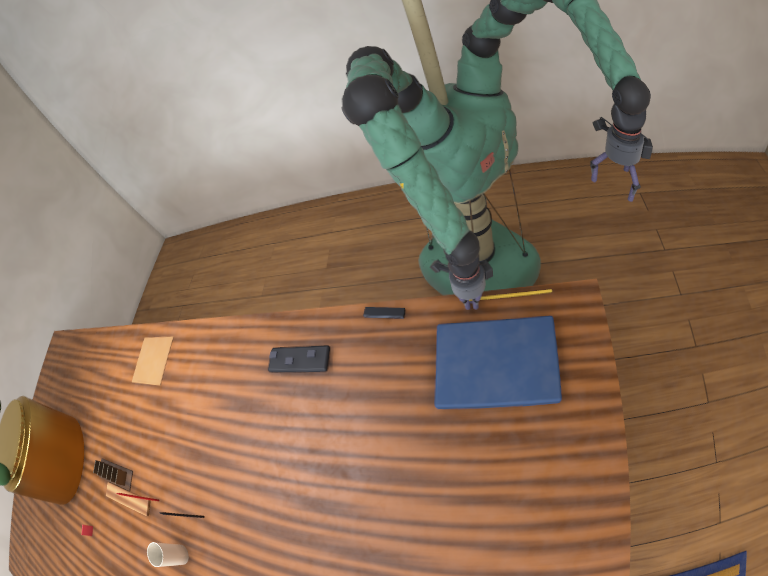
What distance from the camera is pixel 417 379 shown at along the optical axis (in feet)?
3.00

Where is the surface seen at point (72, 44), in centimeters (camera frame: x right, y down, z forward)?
(-191.3, -149.5, 135.9)

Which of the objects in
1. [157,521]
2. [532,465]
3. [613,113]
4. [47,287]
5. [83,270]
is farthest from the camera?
[83,270]

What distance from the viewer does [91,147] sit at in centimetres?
209.7

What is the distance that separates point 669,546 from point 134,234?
4.09 m

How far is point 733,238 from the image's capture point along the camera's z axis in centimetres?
146.0

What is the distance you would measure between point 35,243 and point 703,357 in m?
4.02

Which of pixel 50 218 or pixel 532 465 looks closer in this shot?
pixel 532 465

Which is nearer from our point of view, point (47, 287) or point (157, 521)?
point (157, 521)

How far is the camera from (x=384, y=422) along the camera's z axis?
2.896ft

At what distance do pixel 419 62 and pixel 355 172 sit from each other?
0.89 meters

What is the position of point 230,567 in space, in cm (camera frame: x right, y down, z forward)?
(-42.5, 77.4, 76.7)

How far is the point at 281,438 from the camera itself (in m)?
0.94

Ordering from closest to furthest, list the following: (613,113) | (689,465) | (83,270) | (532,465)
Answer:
(613,113)
(532,465)
(689,465)
(83,270)

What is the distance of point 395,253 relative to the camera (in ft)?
6.98

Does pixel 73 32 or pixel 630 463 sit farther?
pixel 73 32

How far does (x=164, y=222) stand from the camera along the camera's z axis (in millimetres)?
2890

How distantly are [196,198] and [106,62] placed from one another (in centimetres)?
130.5

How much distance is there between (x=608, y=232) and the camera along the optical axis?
1763 mm

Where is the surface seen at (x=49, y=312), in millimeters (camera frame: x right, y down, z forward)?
(-2362, 173, 1880)

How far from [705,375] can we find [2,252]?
159.56 inches

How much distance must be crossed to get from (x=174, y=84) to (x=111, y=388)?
5.641 feet

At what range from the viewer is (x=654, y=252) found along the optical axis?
5.291ft
